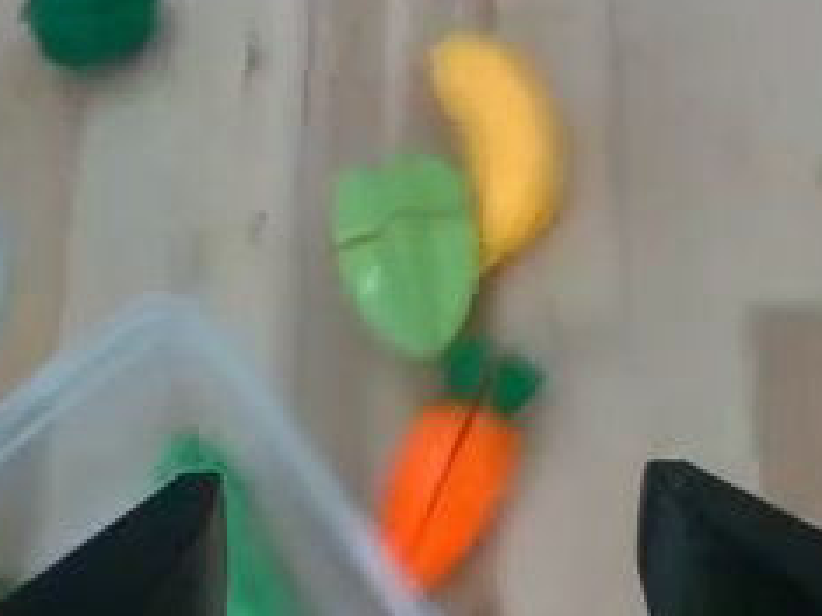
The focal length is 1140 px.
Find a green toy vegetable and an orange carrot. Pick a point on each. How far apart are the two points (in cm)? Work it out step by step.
Green toy vegetable: pixel (407, 250), depth ~ 40.1 cm
Orange carrot: pixel (445, 477), depth ~ 37.1 cm
Offset across the image ~ 7.7 cm
Depth offset = 40.1 - 37.1 = 3.0 cm
Distance = sqrt(offset across the image**2 + depth offset**2) = sqrt(7.7**2 + 3.0**2) = 8.3 cm
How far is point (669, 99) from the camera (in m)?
0.439
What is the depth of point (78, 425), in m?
0.441
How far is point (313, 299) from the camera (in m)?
0.440
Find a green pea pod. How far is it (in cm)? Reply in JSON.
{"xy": [260, 593], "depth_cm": 37.4}
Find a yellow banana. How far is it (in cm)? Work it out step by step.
Pixel: (494, 99)
Opposite edges: (466, 153), (557, 127)
Apparent size = sqrt((557 - 466)**2 + (153 - 127)**2) = 95 px
Real size ~ 3.4 cm
Distance from the camera = focal length * real size / apparent size = 1140 * 3.4 / 95 = 40.8 cm
